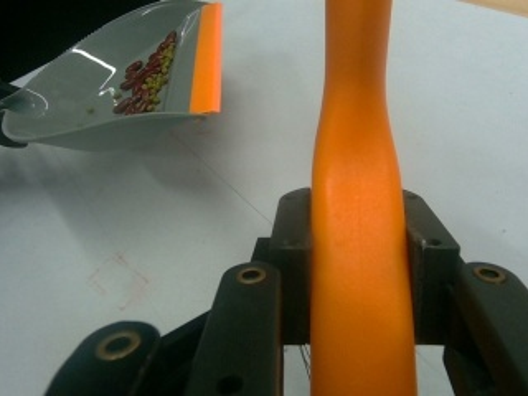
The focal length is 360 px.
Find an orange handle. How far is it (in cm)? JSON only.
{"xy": [362, 330], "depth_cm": 7.3}
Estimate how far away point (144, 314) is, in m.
0.227
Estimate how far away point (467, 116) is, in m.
0.270
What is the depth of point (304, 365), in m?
0.191
